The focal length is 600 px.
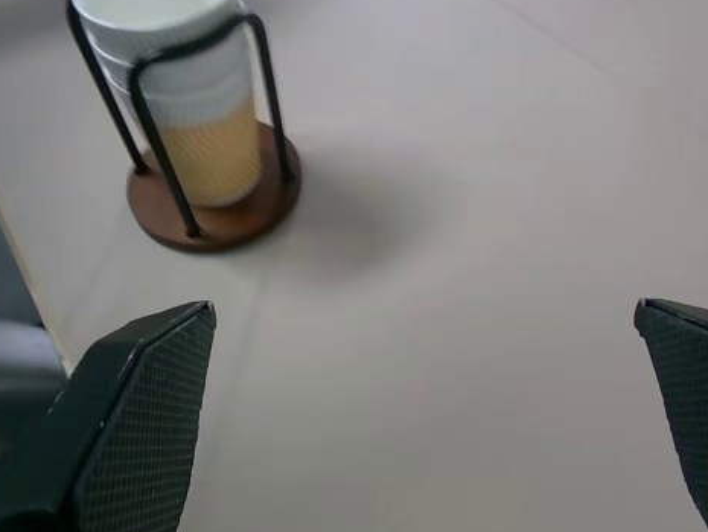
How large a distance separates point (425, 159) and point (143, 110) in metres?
0.18

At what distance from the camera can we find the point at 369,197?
0.36 metres

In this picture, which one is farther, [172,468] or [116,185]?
[116,185]

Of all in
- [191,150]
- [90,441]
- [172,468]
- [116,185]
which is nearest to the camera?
[90,441]

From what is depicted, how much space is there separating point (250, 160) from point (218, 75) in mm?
70

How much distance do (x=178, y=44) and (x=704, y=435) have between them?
23.5 cm

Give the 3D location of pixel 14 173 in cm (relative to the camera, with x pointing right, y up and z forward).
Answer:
(-21.9, 6.0, 38.7)

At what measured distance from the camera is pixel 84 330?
0.32 meters

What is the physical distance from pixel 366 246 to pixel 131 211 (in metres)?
0.14

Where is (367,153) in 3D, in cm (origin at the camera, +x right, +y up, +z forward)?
(0.9, 7.3, 38.6)

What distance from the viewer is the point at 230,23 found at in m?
0.26

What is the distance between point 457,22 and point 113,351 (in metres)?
0.45

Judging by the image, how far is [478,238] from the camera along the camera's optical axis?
1.131 ft

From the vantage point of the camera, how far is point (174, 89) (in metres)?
0.27

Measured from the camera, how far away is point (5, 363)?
1.630 feet

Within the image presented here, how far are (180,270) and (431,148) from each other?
17.4cm

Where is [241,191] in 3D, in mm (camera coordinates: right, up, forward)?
(-64, 43, 345)

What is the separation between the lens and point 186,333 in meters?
0.09

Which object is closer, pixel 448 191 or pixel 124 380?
pixel 124 380

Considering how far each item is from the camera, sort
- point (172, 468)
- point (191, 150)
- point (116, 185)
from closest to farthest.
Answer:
1. point (172, 468)
2. point (191, 150)
3. point (116, 185)

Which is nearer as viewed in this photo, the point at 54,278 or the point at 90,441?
the point at 90,441

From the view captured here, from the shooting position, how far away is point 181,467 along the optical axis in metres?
0.09

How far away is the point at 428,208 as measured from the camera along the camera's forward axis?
0.36m
